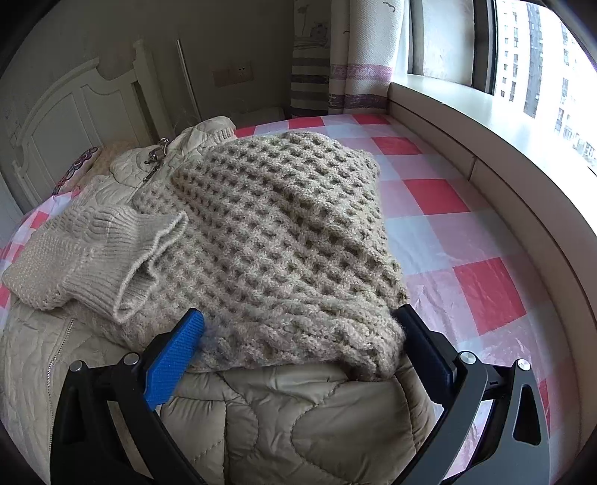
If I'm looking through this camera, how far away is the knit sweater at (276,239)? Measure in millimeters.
It's about 131 millimeters away.

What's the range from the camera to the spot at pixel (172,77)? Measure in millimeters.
Depth: 711 millimeters.

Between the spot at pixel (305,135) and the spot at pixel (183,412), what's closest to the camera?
The spot at pixel (183,412) is nearer.

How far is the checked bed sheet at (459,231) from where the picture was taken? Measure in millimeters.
I'd say 164 millimeters.

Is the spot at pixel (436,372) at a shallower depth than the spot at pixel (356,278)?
yep

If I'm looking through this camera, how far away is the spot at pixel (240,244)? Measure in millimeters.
Roughly 130 millimeters from the viewpoint.

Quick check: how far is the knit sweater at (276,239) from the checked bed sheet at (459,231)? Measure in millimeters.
Around 155 millimeters.

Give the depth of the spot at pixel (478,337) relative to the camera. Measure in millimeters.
108 millimeters from the camera.

